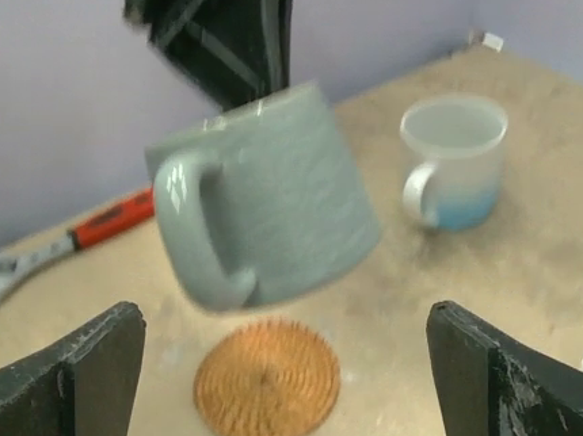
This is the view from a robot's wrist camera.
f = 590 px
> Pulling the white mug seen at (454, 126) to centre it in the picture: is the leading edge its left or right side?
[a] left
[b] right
[a] left
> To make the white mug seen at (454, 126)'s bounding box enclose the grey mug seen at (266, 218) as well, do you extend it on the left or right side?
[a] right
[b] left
[b] left
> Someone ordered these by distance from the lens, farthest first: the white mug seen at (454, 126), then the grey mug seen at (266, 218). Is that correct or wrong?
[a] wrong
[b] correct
[b] correct
